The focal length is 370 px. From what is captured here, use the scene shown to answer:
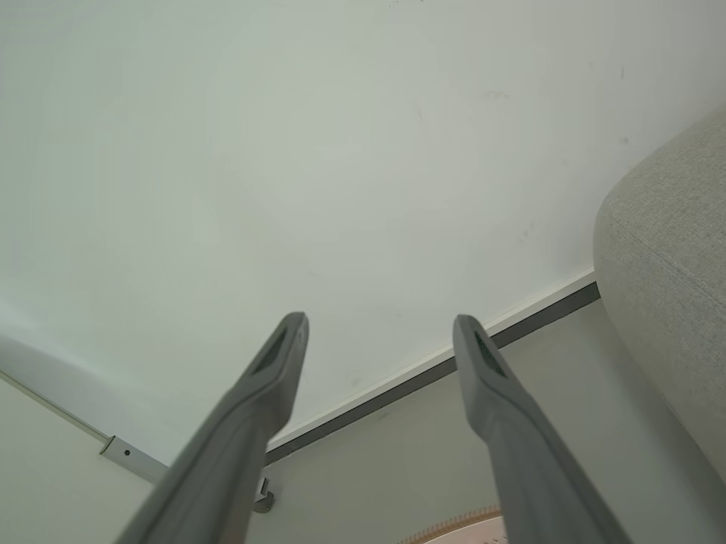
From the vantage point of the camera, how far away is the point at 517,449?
66 mm

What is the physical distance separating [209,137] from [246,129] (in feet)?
0.214

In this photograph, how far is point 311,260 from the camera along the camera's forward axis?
2.319 feet

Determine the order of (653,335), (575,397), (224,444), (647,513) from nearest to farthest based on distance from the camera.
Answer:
(224,444), (653,335), (647,513), (575,397)

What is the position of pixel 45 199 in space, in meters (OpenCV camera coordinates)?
(-0.580, -0.132, 0.706)

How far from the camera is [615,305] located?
0.383m

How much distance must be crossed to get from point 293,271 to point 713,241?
2.014 feet

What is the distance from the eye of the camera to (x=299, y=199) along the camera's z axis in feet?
2.140

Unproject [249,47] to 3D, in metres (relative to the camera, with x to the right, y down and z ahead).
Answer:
(-0.159, -0.317, 0.553)

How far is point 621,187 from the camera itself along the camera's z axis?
0.368 metres

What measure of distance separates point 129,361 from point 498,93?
950 millimetres

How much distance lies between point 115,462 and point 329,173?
2.616ft

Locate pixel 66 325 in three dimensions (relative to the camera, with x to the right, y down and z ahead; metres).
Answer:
(-0.670, 0.121, 0.855)

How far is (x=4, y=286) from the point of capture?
81.6 centimetres

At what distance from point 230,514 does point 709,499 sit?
0.569 m

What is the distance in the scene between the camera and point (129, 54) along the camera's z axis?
575 millimetres

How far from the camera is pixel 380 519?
0.661m

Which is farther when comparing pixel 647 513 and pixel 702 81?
pixel 702 81

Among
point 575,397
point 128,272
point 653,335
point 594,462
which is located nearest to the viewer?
point 653,335

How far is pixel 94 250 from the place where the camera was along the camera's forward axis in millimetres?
748

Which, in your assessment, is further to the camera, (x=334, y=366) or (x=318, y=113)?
(x=334, y=366)

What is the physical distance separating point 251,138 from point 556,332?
655 mm

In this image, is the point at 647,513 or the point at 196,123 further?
the point at 196,123
